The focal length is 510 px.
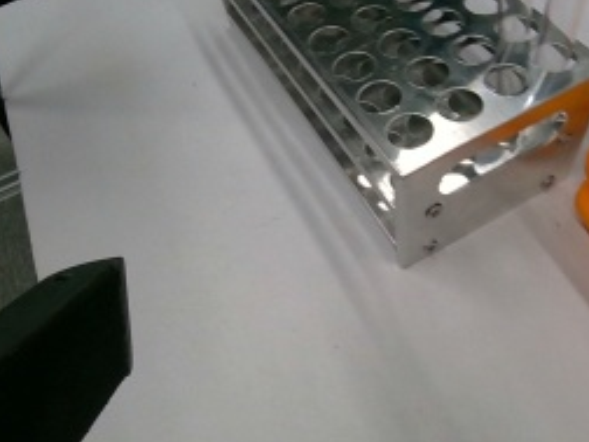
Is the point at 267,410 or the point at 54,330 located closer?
the point at 54,330

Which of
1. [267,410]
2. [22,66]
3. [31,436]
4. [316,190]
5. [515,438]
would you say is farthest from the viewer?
[22,66]

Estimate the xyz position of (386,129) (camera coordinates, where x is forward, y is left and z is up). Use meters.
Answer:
(0.204, -0.037, 0.037)

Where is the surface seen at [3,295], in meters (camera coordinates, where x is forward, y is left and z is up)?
(1.115, 0.623, -0.161)

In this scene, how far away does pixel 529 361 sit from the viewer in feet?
0.702

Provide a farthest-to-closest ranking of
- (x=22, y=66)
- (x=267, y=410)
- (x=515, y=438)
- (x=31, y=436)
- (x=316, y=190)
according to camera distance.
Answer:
1. (x=22, y=66)
2. (x=316, y=190)
3. (x=267, y=410)
4. (x=515, y=438)
5. (x=31, y=436)

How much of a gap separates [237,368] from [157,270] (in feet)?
0.246

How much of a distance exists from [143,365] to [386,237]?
0.137 meters

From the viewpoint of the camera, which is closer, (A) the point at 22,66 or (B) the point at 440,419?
(B) the point at 440,419

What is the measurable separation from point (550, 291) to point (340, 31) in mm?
156

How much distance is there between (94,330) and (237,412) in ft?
0.533

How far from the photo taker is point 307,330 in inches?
9.57

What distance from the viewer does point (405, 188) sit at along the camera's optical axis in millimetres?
197

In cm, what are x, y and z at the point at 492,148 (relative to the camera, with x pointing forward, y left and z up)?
(22.0, -8.7, 3.2)

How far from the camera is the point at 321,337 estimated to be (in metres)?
0.240

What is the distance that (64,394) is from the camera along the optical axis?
2.87 inches

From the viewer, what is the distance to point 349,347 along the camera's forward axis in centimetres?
23.4

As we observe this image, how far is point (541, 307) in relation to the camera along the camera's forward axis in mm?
225

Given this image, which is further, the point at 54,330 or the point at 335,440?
the point at 335,440

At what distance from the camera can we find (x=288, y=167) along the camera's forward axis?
301mm

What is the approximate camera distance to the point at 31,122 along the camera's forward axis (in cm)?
36.6

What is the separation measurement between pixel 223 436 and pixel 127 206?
0.150 m

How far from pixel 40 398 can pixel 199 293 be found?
0.656 ft
